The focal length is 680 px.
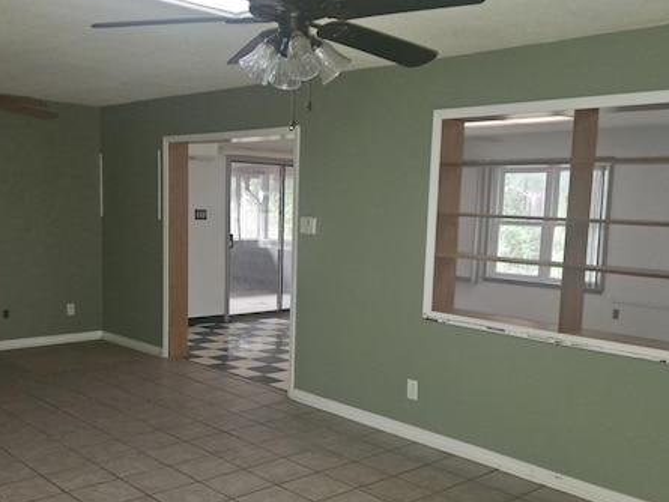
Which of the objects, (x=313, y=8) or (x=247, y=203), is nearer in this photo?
(x=313, y=8)

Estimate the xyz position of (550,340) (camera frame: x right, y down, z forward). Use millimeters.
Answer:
(1095, 455, 3462)

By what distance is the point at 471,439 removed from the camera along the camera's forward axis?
3.81 metres

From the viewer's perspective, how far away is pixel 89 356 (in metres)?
5.93

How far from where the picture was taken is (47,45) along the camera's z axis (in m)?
3.84

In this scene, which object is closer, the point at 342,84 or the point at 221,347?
the point at 342,84

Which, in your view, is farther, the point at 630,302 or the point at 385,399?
the point at 630,302

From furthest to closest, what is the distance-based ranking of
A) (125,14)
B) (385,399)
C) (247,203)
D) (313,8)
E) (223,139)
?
(247,203) → (223,139) → (385,399) → (125,14) → (313,8)

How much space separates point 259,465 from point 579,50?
2.63m

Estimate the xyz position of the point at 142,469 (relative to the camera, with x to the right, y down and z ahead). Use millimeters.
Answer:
(-998, 1135, 3475)

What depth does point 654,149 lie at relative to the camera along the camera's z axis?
6182 mm

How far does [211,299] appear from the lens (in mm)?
7662

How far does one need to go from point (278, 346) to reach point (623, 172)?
3.57 metres

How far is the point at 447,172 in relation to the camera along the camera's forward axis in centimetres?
396

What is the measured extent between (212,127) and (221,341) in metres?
2.29

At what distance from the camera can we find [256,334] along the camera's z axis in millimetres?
7133

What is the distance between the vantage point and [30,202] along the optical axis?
6184 millimetres

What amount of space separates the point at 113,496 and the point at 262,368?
259cm

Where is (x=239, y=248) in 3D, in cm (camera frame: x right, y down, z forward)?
(-111, -2, 798)

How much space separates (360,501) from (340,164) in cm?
214

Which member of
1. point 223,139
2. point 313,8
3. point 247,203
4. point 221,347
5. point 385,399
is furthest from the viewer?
point 247,203

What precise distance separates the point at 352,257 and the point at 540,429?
156 cm

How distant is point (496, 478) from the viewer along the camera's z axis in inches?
139
